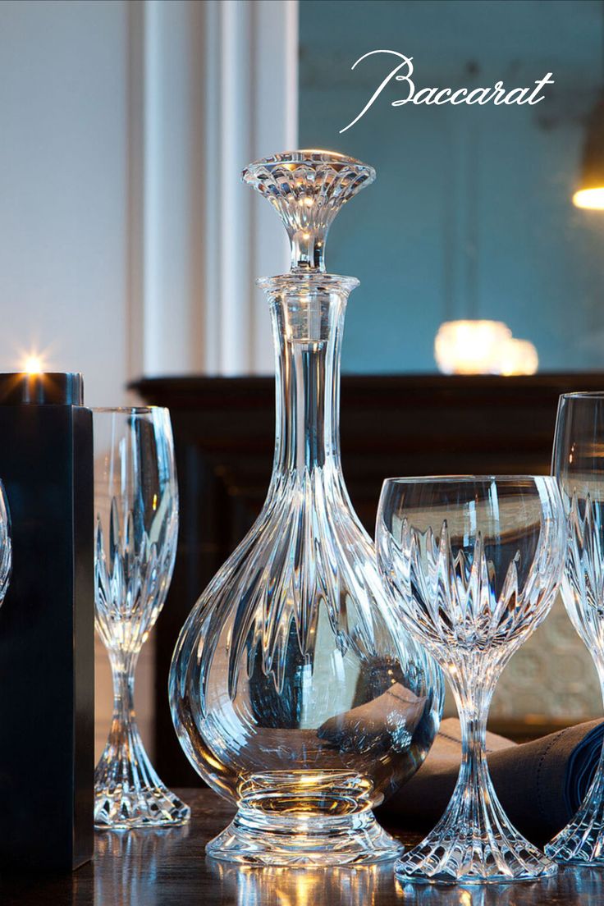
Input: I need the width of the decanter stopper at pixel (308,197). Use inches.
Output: 2.5 inches
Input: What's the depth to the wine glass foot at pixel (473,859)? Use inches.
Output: 32.7 inches
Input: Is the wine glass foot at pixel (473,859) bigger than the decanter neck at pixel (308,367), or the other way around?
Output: the decanter neck
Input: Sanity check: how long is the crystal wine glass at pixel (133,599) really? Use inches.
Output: 9.0 inches
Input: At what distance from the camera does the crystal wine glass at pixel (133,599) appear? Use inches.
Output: 40.8 inches
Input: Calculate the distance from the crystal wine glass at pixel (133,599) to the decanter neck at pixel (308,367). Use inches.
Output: 7.2 inches
